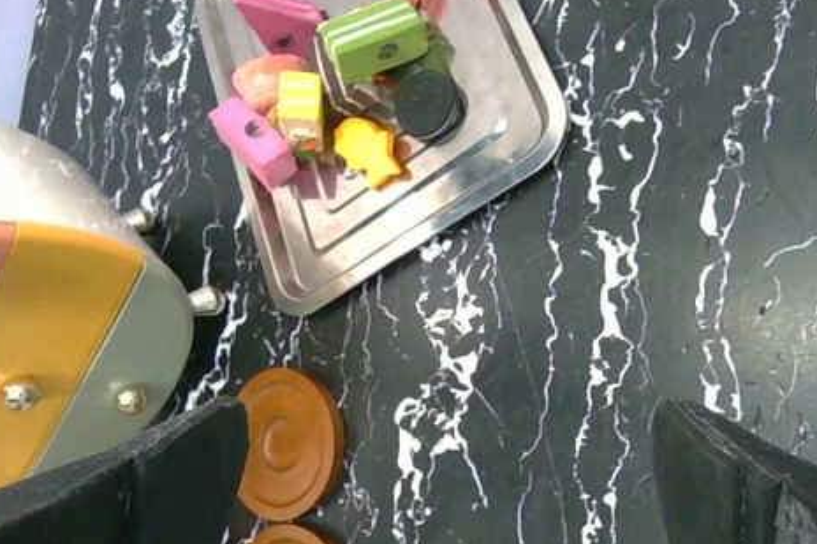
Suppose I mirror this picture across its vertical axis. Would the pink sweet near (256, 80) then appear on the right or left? right
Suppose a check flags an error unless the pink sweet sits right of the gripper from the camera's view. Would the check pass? no
